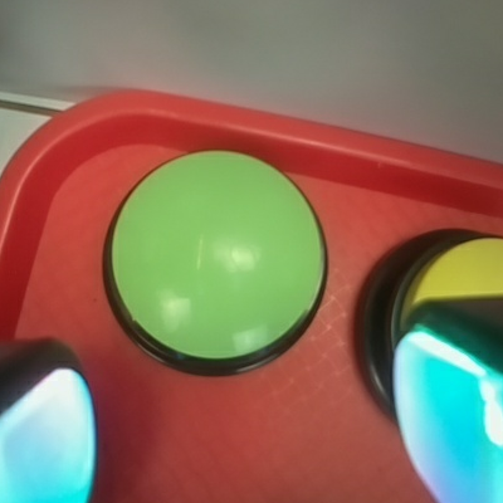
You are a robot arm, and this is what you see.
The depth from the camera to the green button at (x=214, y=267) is 13.4 centimeters.
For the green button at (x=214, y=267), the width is 7.3 centimeters.
